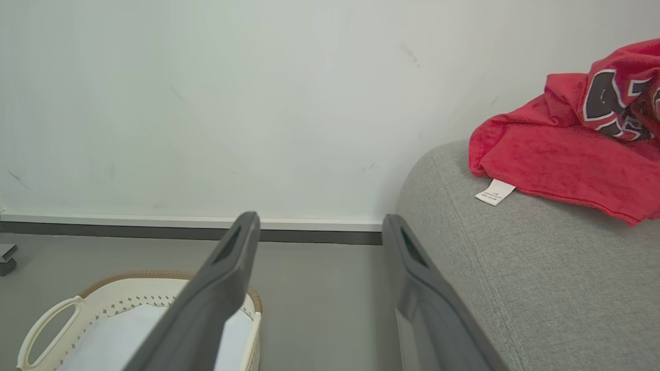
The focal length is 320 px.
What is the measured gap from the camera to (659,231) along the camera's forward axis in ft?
0.814

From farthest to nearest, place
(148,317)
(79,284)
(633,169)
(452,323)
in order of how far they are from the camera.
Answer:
(79,284) > (148,317) > (633,169) > (452,323)

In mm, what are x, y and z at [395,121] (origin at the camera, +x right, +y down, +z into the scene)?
(123, -121, 600)

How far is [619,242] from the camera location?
24.6 centimetres

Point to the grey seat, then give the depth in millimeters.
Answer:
[557, 294], 225 millimeters

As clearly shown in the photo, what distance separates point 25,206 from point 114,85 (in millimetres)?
486

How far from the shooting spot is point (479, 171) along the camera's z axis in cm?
35.8

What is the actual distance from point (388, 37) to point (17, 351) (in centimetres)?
87.6

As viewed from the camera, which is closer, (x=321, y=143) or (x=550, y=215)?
(x=550, y=215)

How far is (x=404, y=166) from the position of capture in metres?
0.648

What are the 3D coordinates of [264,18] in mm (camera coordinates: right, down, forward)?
(-107, -273, 521)

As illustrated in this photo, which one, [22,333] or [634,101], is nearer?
[634,101]

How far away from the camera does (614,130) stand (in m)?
0.271

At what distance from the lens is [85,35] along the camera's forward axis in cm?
54.7

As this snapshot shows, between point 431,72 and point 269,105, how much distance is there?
0.296 meters

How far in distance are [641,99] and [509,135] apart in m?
0.109

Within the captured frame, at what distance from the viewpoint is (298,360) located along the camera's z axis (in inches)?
20.70

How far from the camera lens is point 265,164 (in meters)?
0.666
